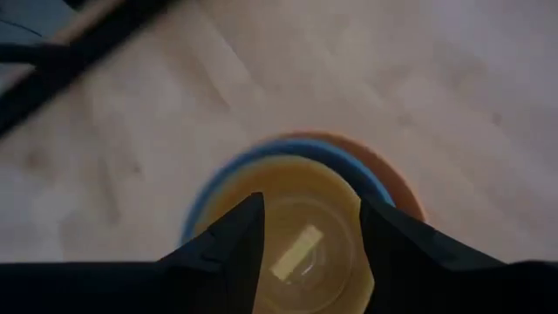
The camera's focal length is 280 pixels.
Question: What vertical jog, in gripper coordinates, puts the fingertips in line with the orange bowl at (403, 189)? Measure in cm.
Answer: It's 2.1 cm down in the gripper's frame.

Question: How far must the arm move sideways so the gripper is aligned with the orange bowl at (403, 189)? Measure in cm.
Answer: About 6.2 cm right, I think.

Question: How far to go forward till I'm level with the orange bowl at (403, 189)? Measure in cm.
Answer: The orange bowl at (403, 189): 5.6 cm.

